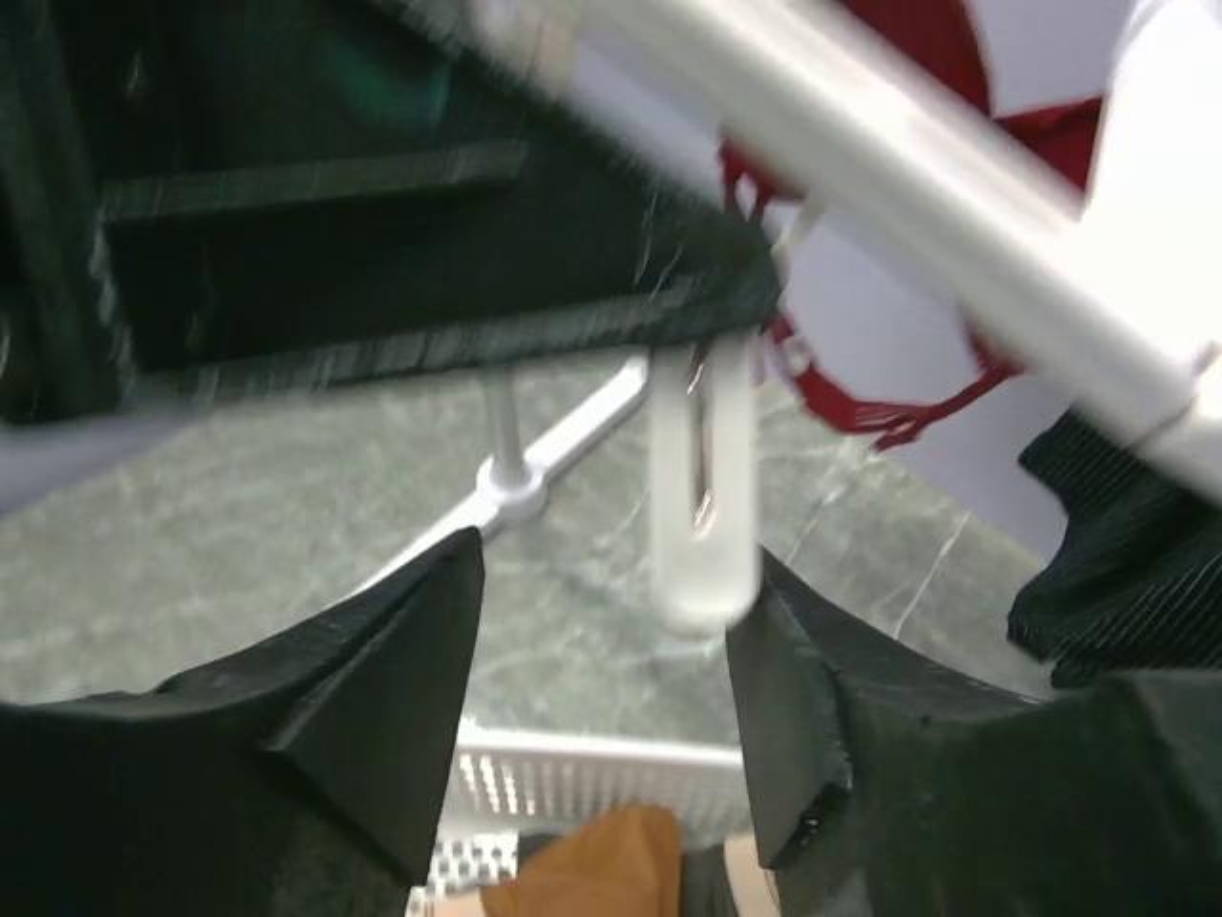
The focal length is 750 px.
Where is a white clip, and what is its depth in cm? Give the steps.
Position in the image: (701, 392)
Endpoints: (649, 486), (754, 483)
Size in pixels = sqrt((754 - 649)^2 + (486 - 483)^2) = 105 px
Real size ≈ 1.4 cm
Distance = focal length * real size / size in pixels = 750 * 1.4 / 105 = 10.0 cm
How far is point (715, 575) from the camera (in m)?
0.102
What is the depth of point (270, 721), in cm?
6.5
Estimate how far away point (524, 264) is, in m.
0.090
